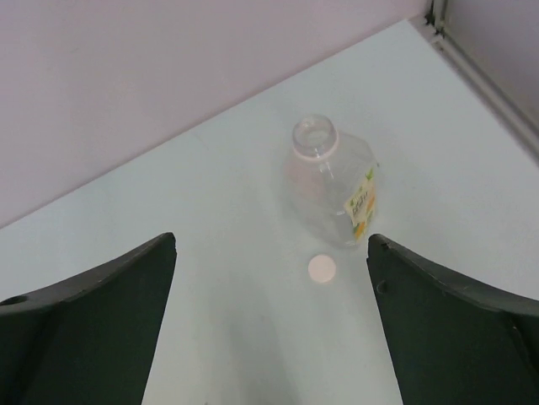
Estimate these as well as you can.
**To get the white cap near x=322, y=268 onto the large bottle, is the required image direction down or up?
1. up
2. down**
1

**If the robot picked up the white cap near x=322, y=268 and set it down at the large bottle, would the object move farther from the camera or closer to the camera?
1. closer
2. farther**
1

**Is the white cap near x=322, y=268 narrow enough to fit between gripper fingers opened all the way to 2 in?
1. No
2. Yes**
2

